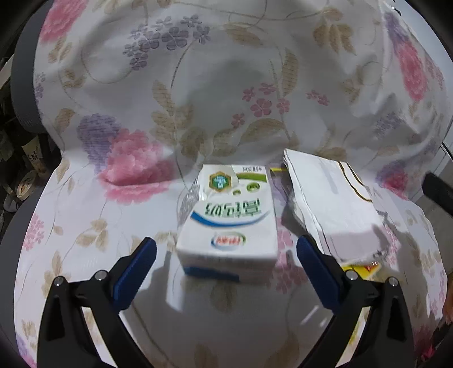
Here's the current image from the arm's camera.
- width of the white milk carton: 62mm
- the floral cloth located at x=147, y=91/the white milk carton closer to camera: the white milk carton
